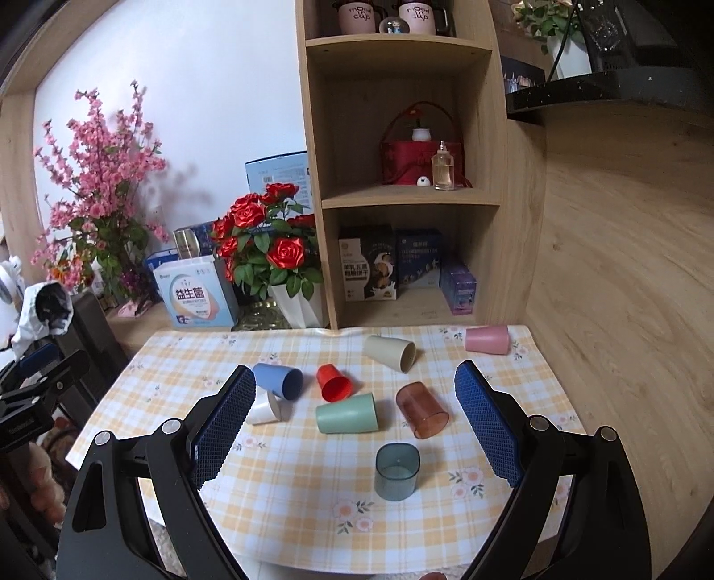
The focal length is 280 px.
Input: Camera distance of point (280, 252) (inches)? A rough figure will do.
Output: 23 in
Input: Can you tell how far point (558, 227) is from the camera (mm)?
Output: 489 mm
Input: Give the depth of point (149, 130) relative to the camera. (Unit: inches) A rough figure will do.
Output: 31 in
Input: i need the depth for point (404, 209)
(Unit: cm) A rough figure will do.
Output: 92 cm
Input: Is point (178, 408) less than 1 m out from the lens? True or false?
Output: true
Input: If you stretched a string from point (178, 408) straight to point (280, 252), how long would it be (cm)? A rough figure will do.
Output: 45 cm
